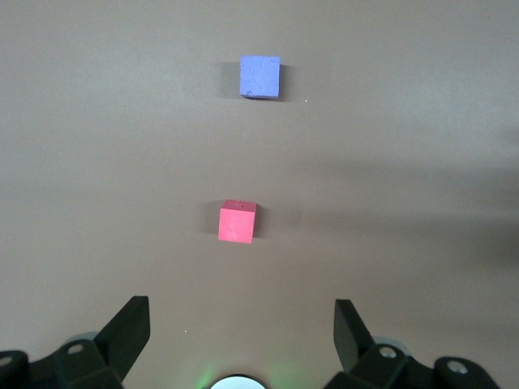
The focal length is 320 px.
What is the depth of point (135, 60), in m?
0.541
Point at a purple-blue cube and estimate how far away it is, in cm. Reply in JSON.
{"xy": [259, 77], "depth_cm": 48.8}
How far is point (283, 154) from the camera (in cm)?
57.4
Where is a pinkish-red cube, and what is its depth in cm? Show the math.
Position in the image: (237, 223)
Edge pixels: (234, 241), (239, 201)
Size in the image = sqrt((239 - 234)^2 + (241 - 201)^2) = 40 px
True size ≈ 7.4 cm
Depth = focal length * true size / size in the image = 320 * 7.4 / 40 = 59.2 cm
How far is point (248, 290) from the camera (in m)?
0.645
